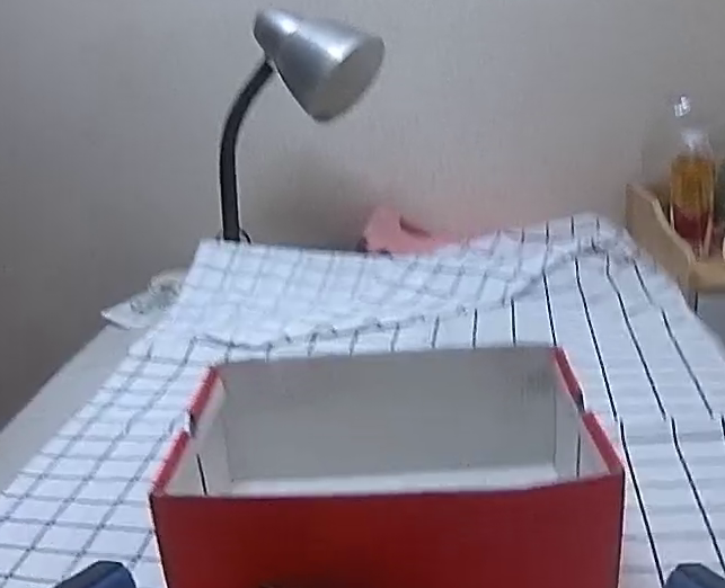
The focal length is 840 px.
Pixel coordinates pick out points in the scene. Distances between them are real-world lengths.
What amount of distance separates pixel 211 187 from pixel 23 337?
1.567 feet

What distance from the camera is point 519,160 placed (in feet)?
4.475

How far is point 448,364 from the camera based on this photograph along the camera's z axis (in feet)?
2.194

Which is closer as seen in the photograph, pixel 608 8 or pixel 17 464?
pixel 17 464

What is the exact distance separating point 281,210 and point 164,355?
1.605 feet

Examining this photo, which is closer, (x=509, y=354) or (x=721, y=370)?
(x=509, y=354)

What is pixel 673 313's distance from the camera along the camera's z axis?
1014 mm

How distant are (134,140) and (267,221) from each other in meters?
0.271

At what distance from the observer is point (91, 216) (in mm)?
1434

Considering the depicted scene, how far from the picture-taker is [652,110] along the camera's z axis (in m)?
1.322

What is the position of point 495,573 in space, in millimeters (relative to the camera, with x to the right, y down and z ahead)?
(79, 167, 480)

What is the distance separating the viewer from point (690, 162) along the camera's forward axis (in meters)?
1.148

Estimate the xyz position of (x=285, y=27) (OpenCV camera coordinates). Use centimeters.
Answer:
(-10.6, -36.3, 110.3)

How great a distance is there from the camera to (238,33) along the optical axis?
4.372 ft

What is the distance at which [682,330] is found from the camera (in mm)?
970

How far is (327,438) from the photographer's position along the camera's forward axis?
27.02 inches

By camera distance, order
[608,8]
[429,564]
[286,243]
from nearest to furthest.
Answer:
[429,564] → [608,8] → [286,243]

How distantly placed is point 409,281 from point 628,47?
54.9cm

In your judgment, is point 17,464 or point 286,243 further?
point 286,243

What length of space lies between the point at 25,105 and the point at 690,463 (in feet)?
4.033

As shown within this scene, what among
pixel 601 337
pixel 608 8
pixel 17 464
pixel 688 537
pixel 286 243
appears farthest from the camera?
pixel 286 243

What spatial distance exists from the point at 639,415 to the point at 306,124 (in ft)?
2.651

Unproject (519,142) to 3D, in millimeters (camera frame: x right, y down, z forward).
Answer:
(255, -252, 1357)
